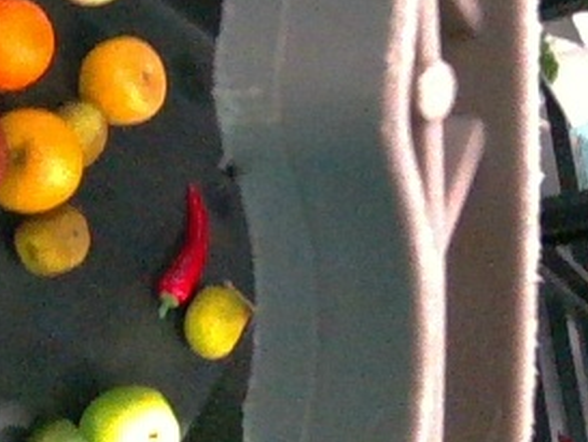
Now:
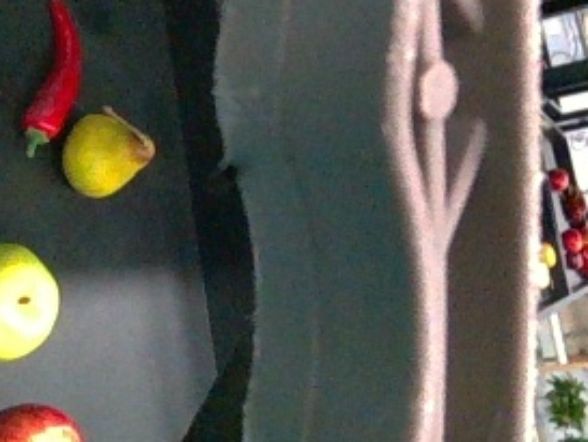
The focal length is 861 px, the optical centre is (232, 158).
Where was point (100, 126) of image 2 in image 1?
[219, 296]
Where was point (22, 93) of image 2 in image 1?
[161, 263]
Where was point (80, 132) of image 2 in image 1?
[202, 300]
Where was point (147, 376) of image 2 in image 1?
out of view
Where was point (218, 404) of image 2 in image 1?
on the gripper
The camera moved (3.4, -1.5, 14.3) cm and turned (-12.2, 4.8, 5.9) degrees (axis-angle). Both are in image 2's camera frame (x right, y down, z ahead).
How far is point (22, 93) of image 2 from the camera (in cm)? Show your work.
Same point in image 1: (161, 263)
Lens distortion: small
With the camera's turn undone = (161, 263) rotated by (12.2, -4.8, -5.9) degrees = (90, 90)
Disparity in x = 90 - 22 = 68 px
Pixels from centre = 90 - 232 = -142 px
Depth = (focal length * move right - pixels from centre * move ahead) / disparity = (861 * 3.4 - (-142) * 14.3) / 68 = (2927.4 - (-2030.6)) / 68 = 4958 / 68 = 72.9 cm
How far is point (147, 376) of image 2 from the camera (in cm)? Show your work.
Same point in image 1: out of view, so can't triangulate
Depth by eye ~ 80.6 cm
